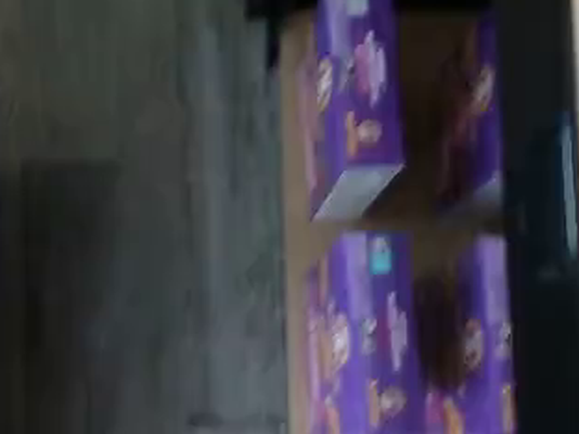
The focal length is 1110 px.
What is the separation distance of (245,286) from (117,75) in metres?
0.232

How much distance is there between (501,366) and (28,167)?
0.488 m

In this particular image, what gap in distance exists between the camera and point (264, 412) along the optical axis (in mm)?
1001

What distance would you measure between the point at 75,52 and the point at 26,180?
13.0 centimetres

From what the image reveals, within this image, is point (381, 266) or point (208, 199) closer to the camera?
point (381, 266)

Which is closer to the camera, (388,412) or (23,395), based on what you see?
(388,412)

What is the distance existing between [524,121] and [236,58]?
0.731 m

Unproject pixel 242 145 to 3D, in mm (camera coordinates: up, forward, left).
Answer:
(67, 1047, 44)

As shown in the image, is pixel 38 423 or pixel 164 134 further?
pixel 164 134

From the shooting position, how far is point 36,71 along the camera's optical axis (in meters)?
1.036

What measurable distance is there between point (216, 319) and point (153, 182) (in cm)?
14.0

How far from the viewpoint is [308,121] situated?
0.906 metres

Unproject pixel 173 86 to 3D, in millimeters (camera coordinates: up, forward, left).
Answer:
(123, 1049, 109)

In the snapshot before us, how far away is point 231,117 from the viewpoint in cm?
105.1

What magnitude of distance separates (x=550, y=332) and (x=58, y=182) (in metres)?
0.747

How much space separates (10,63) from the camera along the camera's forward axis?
40.73 inches

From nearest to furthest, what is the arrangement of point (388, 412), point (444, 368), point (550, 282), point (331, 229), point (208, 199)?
1. point (550, 282)
2. point (388, 412)
3. point (444, 368)
4. point (331, 229)
5. point (208, 199)

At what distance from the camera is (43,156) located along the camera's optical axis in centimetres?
102.1

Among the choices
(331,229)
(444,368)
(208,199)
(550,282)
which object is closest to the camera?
(550,282)

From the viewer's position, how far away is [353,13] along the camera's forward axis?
781 millimetres

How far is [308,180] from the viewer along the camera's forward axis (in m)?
0.934

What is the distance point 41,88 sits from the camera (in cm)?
103.3

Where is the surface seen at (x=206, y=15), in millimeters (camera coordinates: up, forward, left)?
(192, 1066, 79)
